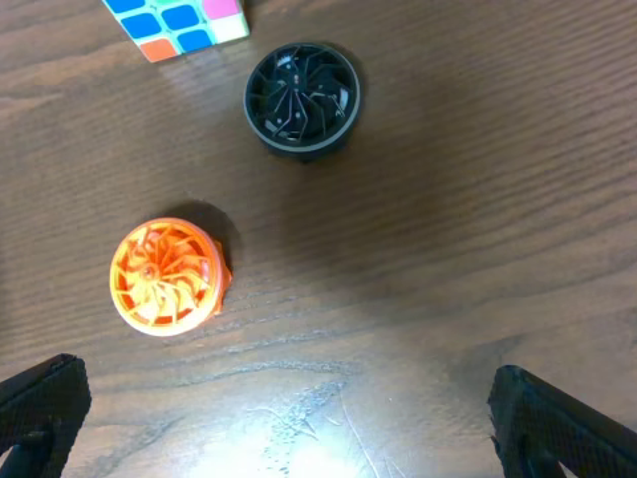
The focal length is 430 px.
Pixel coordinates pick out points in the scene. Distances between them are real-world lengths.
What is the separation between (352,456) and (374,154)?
0.137m

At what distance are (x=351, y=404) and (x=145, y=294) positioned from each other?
0.337 feet

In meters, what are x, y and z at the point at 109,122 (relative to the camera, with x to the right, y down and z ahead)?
(-0.112, -0.062, 0.221)

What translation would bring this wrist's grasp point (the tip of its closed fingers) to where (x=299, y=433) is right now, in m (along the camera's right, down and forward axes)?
(-0.001, 0.053, 0.099)

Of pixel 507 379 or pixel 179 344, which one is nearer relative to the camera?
pixel 507 379

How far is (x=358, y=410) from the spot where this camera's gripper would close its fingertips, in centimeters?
10.9

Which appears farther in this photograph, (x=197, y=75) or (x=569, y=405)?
(x=197, y=75)

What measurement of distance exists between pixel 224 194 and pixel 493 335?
139 mm

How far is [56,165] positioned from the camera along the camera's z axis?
0.220 metres

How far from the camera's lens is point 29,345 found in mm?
208

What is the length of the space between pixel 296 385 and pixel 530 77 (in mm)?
179

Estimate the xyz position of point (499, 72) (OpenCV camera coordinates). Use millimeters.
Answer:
(85, -78, 208)

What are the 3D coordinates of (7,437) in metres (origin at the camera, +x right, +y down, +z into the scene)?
(-0.052, 0.033, 0.068)

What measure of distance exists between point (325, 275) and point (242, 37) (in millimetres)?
131

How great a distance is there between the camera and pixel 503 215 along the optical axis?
0.653 ft

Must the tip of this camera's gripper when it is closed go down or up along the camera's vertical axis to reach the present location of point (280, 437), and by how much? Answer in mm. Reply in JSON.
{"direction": "down", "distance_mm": 55}

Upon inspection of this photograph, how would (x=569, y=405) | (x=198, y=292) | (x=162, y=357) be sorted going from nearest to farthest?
(x=569, y=405) < (x=198, y=292) < (x=162, y=357)

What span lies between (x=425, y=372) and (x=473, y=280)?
4.6 cm

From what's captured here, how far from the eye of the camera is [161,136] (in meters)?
0.218

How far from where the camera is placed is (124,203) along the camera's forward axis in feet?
0.703

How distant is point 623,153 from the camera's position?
19.9 centimetres

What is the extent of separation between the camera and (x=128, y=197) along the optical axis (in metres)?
0.214

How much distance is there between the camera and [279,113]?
7.45 inches

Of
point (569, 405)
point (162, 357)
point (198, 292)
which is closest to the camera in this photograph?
point (569, 405)

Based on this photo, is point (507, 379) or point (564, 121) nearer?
point (507, 379)

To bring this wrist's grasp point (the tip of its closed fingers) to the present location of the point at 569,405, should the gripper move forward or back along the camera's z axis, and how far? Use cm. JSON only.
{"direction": "back", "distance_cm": 1.8}

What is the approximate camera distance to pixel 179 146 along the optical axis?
0.708 feet
